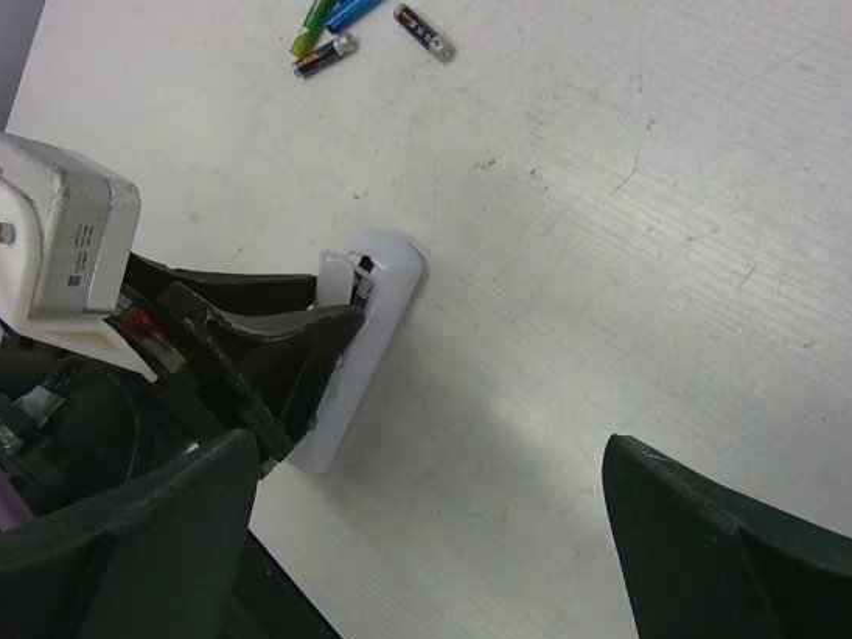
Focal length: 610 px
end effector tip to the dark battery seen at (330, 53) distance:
0.292 m
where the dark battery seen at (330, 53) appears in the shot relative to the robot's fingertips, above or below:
above
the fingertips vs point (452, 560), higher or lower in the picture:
higher
